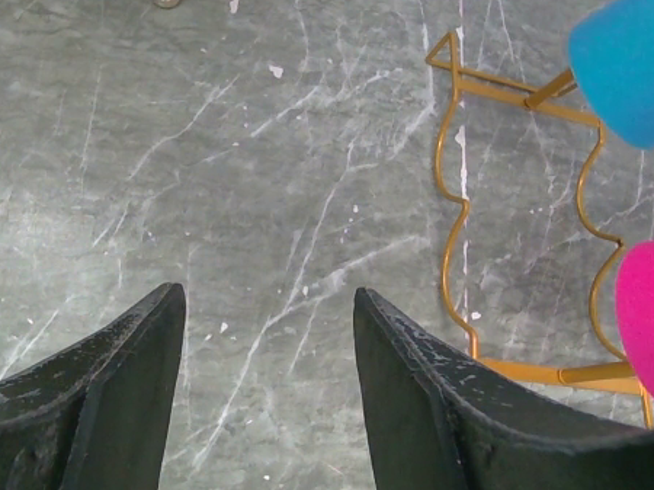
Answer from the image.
> What distance is point <577, 213> from the camera at (millimeters)?
544
> Point <317, 431> nearer to the lens than point <172, 313>?
Nope
> In this picture, how far from the camera is point <446, 276> (millimeters)?
469
> Does point <612, 268> fall at a range of less than 400 millimeters from the camera?
Nope
> Quick one: depth of point <570, 339> (millimeters)?
495
> Distance between point <577, 213> and point <570, 339> please
(Unit: millimeters)
122
